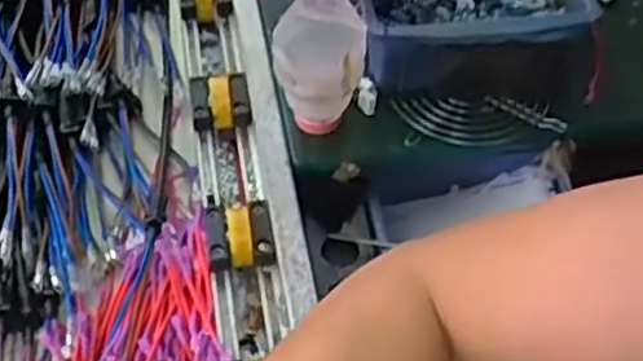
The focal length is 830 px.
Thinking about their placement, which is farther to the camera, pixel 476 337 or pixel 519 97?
pixel 519 97

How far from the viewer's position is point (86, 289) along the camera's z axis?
0.665 m

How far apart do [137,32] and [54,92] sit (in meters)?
0.134

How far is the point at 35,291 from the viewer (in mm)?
653

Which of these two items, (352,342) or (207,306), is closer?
(352,342)

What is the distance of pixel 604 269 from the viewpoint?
31.9cm

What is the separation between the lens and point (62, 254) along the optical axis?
2.202ft

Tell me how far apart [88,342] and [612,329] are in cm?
43.4

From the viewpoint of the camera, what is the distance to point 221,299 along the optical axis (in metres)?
0.638

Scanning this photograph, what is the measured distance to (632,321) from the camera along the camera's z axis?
1.028 ft

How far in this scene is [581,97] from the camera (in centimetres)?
70.6

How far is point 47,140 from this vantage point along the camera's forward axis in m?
0.727

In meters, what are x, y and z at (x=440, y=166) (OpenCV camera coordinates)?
(0.097, -0.012, 0.691)

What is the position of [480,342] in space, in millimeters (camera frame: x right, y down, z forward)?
(65, 66, 346)

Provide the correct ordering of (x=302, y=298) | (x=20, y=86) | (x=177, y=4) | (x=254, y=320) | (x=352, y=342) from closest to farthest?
(x=352, y=342) → (x=302, y=298) → (x=254, y=320) → (x=20, y=86) → (x=177, y=4)

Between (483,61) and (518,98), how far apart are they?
0.052 m

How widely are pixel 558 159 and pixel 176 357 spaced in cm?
35.0

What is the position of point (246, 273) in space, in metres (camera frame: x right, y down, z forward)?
(-0.060, 0.074, 0.665)

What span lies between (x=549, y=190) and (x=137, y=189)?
356 millimetres

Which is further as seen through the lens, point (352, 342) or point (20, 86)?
point (20, 86)

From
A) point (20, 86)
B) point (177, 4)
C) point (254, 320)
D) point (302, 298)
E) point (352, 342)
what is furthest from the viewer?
point (177, 4)

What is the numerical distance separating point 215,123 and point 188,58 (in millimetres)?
100

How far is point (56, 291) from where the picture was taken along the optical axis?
653 millimetres
